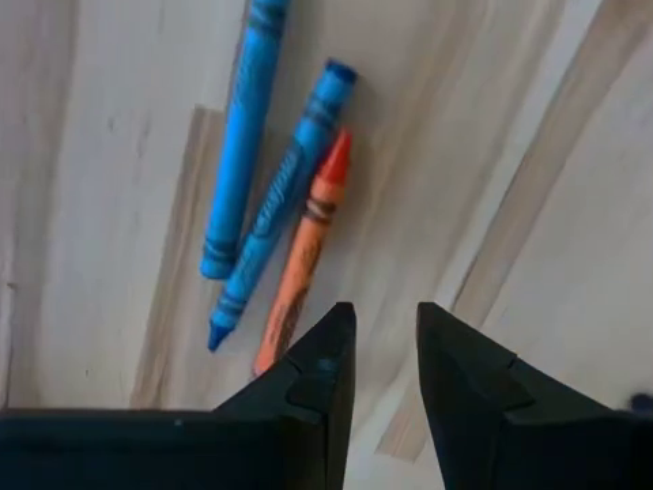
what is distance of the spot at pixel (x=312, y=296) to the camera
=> About 13.7 centimetres.
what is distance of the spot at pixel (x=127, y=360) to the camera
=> About 14.8 centimetres.
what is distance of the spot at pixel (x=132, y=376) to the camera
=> About 15.0 centimetres.
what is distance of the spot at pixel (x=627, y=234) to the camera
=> About 12.6 centimetres.
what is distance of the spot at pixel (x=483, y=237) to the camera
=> About 12.8 centimetres.
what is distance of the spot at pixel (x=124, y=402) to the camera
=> About 15.5 centimetres.
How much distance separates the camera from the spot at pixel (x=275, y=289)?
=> About 13.6 centimetres.
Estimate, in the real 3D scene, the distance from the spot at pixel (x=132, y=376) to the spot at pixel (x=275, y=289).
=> About 6.0 centimetres.
